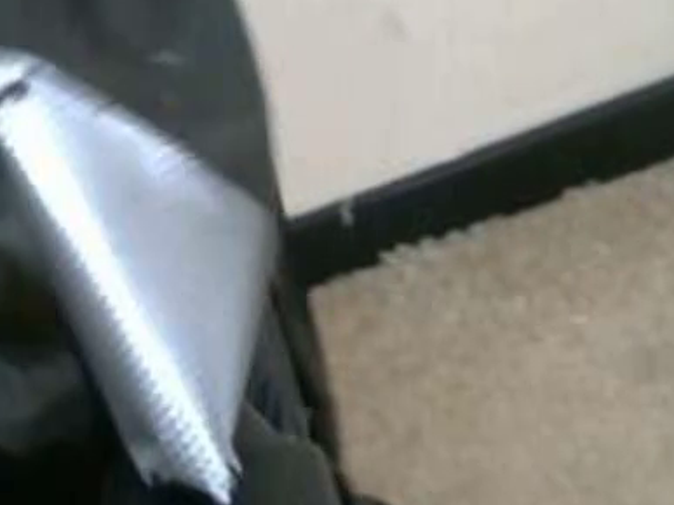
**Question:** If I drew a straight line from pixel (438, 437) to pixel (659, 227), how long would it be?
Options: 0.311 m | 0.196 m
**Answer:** 0.196 m

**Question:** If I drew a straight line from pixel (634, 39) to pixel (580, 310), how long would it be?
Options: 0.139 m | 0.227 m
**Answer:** 0.139 m

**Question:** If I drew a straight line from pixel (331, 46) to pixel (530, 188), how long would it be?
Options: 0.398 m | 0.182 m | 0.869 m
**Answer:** 0.182 m

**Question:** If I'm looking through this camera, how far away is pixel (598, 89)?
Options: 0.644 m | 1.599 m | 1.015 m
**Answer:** 0.644 m

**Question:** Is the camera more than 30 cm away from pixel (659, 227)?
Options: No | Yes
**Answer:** Yes

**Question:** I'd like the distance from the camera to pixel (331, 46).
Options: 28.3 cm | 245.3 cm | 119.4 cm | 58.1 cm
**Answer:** 58.1 cm

